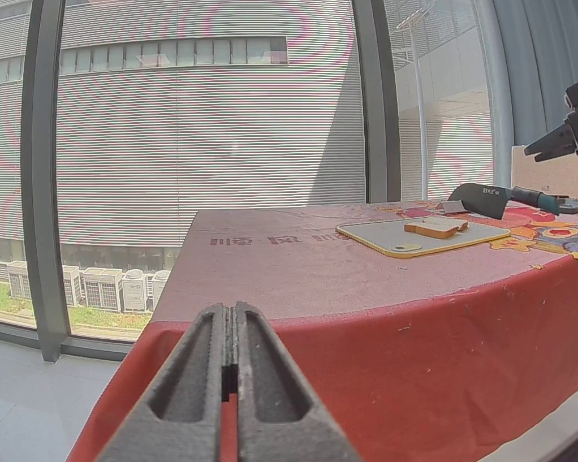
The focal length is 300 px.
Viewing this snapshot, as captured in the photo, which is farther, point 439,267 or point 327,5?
point 327,5

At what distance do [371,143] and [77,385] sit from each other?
61.48 inches

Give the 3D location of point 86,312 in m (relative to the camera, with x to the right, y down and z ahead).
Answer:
(-0.894, 0.425, 1.174)

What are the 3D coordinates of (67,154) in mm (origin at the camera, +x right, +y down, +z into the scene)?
(-922, -284, 989)

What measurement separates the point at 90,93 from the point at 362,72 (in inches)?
46.72

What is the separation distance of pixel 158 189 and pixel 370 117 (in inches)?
36.59

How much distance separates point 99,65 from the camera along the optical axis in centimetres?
92.8

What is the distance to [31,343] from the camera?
1.078 metres

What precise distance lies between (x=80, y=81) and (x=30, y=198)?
54.4cm

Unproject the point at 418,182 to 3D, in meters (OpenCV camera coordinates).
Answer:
(0.599, -0.199, 1.341)

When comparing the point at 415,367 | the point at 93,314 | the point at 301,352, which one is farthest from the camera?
the point at 93,314

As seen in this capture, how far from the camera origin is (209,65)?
103.6 centimetres

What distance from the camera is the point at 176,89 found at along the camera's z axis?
3.380 ft

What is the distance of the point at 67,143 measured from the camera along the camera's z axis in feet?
3.206

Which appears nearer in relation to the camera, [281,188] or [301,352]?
[301,352]

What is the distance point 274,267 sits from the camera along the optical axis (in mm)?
358

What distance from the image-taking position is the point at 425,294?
11.17 inches

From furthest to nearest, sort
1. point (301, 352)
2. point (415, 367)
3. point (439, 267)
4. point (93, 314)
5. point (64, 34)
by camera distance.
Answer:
1. point (93, 314)
2. point (64, 34)
3. point (439, 267)
4. point (415, 367)
5. point (301, 352)

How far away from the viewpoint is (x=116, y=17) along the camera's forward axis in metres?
0.888

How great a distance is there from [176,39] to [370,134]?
909mm

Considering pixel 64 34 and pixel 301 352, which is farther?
pixel 64 34

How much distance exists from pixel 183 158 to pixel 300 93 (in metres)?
0.557

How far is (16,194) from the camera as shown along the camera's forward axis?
3.089 feet
